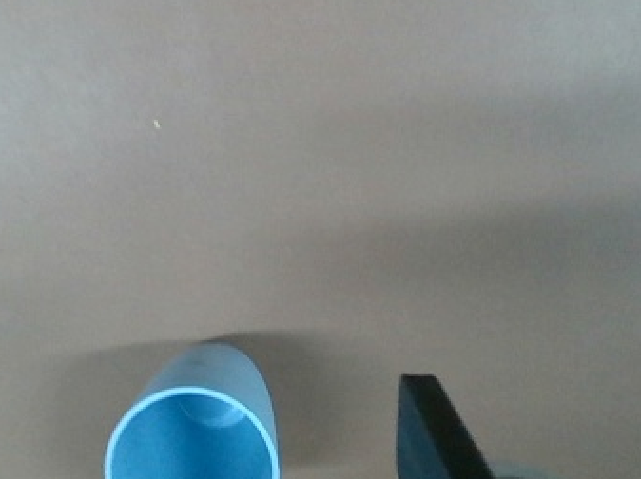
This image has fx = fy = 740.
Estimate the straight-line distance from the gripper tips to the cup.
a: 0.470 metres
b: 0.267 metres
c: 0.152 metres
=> b
